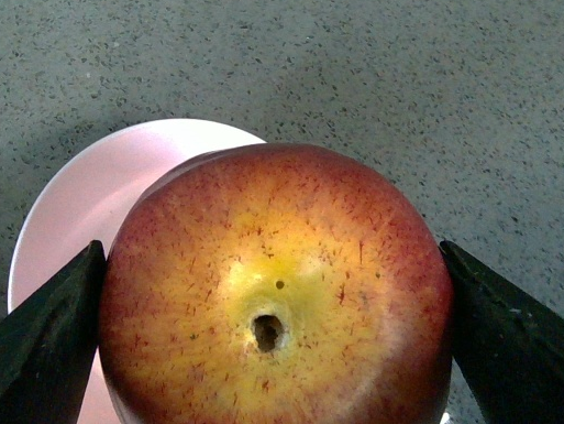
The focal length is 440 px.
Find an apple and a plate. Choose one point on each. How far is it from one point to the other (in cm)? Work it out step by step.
Apple: pixel (277, 289), depth ≈ 7.4 cm
Plate: pixel (85, 203), depth ≈ 16.5 cm
Offset in the image plane ≈ 6.2 cm
Depth offset = 16.5 - 7.4 = 9.1 cm
Straight-line distance = sqrt(offset in the image plane^2 + depth offset^2) = sqrt(6.2^2 + 9.1^2) = 11.0 cm
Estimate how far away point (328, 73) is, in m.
0.25
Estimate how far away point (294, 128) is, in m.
0.23
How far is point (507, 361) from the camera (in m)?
0.07
